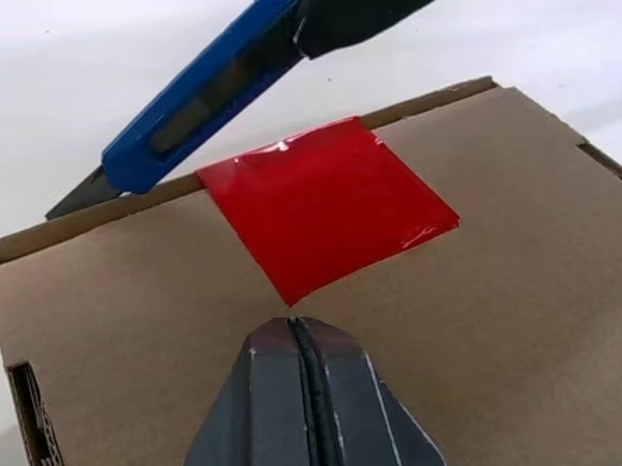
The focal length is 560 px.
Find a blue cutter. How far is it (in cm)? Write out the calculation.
Position in the image: (255, 49)
Edges: (171, 82), (217, 131)
Span in pixels = √((217 - 171)² + (131 - 82)²) = 67 px
Actual span ≈ 1.5 cm
Distance = focal length · actual span / span in pixels = 560 · 1.5 / 67 = 12.5 cm
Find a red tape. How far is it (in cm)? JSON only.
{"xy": [324, 203], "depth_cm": 13.7}
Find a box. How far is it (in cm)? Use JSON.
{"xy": [531, 332], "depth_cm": 10.9}
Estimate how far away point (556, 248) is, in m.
0.123
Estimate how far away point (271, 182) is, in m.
0.143
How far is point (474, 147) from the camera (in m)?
0.148
